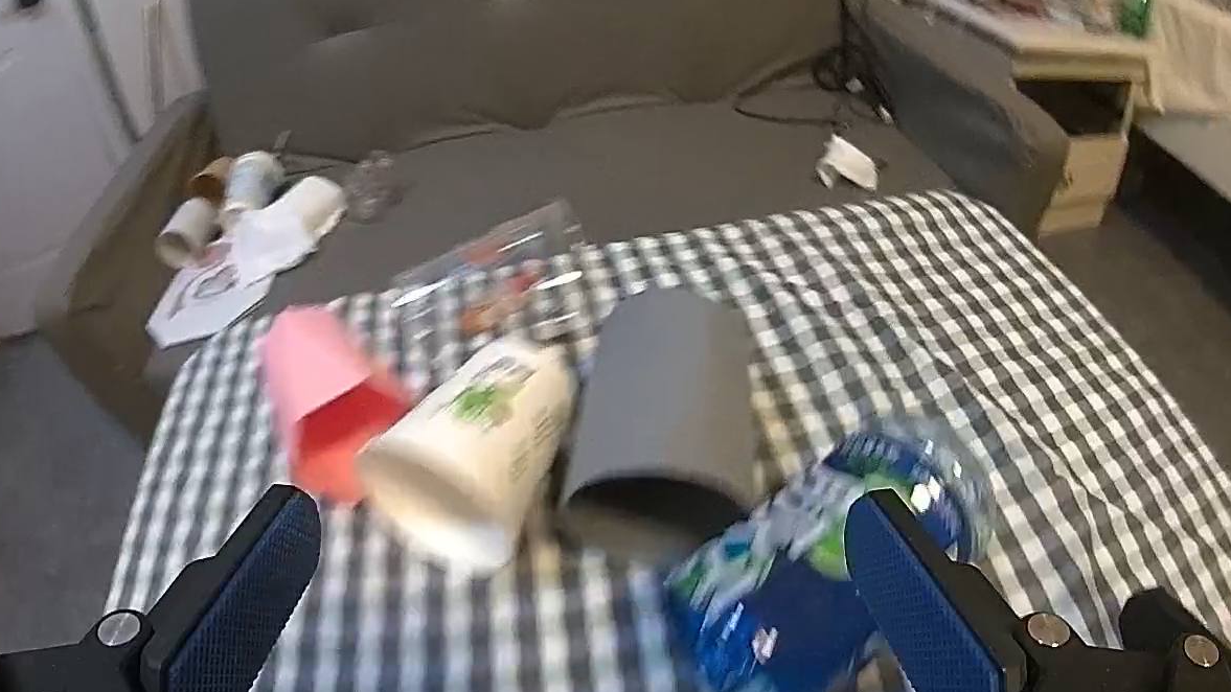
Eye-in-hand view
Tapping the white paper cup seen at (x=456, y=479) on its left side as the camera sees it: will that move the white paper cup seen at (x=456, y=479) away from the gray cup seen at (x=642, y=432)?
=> no
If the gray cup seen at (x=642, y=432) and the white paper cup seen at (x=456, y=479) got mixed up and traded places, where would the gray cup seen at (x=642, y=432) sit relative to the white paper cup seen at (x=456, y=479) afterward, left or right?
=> left
